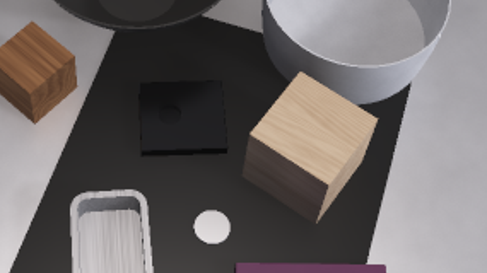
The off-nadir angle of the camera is 29°.
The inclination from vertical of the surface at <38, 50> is 90°.
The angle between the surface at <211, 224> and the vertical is 90°.
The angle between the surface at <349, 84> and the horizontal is 86°.
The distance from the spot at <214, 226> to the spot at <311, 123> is 3.9 inches.
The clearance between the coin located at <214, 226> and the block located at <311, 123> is 1.3 inches.
